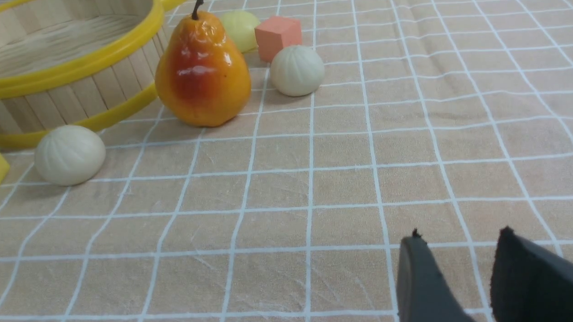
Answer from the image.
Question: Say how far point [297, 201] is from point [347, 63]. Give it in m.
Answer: 0.200 meters

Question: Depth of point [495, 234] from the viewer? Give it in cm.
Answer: 25.0 centimeters

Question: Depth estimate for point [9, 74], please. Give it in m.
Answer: 0.440 meters

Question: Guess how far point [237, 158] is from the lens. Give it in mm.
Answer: 336 millimeters

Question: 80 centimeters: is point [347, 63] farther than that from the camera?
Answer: Nope

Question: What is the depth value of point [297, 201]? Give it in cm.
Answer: 29.2 centimeters

